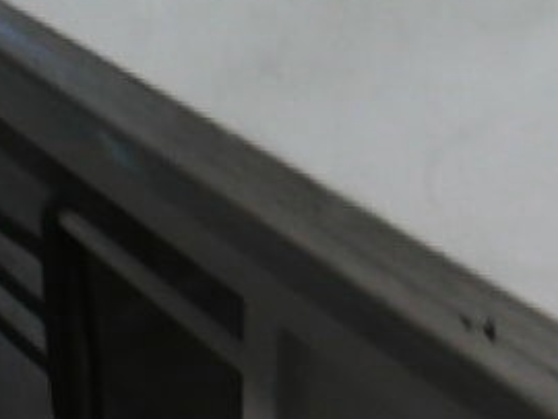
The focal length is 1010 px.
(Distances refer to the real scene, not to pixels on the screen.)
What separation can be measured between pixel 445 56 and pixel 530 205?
0.047 metres

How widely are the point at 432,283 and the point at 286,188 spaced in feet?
0.173

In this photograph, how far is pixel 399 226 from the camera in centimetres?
24.7

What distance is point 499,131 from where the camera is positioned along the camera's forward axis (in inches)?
9.42

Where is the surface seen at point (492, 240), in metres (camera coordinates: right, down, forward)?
(0.049, 0.007, 0.232)

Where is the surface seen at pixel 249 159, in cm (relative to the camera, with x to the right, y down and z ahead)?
(-0.8, -1.4, 28.0)

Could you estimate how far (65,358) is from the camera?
0.534 metres

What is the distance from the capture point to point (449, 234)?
23.8 centimetres

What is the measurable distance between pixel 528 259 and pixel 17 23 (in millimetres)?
220

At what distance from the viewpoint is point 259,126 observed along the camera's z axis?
0.283 m

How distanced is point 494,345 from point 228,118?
0.357ft

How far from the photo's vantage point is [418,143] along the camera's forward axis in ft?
0.824

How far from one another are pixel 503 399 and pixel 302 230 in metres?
0.070

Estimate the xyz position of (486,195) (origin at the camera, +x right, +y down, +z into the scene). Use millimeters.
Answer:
(48, -3, 236)

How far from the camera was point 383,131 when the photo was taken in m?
0.259

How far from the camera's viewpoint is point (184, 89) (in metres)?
0.305

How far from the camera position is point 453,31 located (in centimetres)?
25.5
